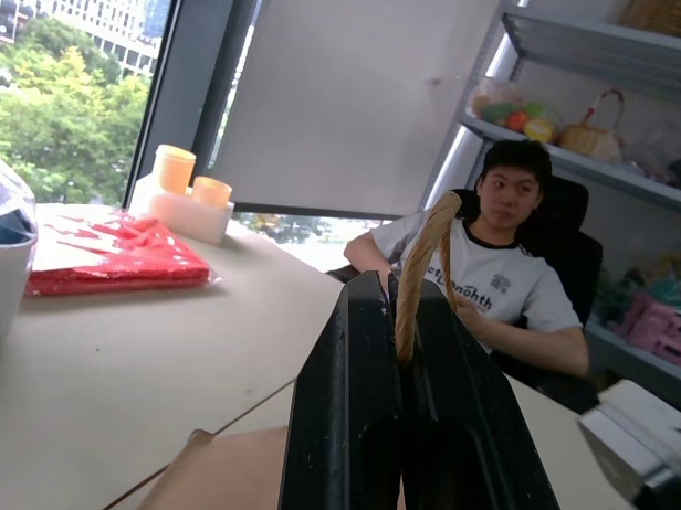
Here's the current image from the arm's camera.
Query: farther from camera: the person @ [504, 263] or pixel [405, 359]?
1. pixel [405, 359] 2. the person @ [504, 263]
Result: 2
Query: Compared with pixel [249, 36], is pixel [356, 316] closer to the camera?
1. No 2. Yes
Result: 2
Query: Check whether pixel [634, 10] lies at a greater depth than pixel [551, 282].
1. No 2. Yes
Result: 2
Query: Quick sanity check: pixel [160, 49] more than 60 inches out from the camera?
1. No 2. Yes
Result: 1
